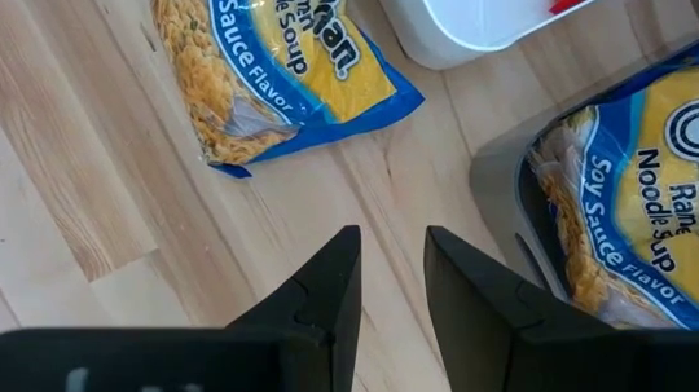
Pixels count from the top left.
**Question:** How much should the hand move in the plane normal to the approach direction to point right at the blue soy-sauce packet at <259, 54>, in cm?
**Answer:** left 5.3, then up 4.0

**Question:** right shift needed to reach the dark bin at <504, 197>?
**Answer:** Yes

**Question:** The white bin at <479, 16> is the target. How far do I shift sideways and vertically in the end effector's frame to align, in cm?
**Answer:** right 6.3, then up 5.6

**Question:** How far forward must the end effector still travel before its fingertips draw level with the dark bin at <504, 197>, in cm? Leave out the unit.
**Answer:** 7.6

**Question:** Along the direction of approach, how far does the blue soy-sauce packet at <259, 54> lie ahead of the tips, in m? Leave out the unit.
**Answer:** 0.098

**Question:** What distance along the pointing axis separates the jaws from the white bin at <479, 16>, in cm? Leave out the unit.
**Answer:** 16.2

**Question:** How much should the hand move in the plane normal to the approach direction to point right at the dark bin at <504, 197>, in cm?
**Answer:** right 5.8, then down 2.0

